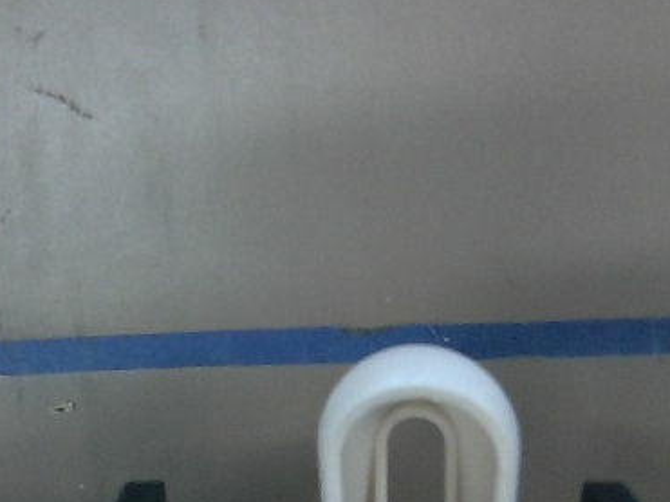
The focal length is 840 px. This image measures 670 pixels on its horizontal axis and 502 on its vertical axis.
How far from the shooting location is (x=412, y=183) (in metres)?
0.214

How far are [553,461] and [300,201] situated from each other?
9.3 centimetres

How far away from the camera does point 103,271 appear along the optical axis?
0.730 ft

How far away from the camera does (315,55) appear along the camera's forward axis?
215 millimetres

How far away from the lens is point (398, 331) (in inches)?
8.49

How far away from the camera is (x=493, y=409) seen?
0.201m

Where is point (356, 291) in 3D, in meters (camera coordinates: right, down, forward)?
(0.006, 0.011, 0.216)

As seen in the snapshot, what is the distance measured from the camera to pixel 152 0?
0.718 ft

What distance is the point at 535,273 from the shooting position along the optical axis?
0.212 meters

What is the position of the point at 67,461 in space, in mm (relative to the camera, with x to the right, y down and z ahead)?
(-74, 58, 225)

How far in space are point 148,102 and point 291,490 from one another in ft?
0.358

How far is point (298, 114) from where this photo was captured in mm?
216

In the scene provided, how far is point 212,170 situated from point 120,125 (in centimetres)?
2.7

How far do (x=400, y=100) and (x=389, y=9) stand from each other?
22 mm

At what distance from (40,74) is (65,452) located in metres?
0.102

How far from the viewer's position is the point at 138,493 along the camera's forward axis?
141 mm

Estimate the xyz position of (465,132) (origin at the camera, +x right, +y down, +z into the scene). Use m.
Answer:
(0.032, -0.029, 0.213)

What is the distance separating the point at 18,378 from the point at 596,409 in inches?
6.08
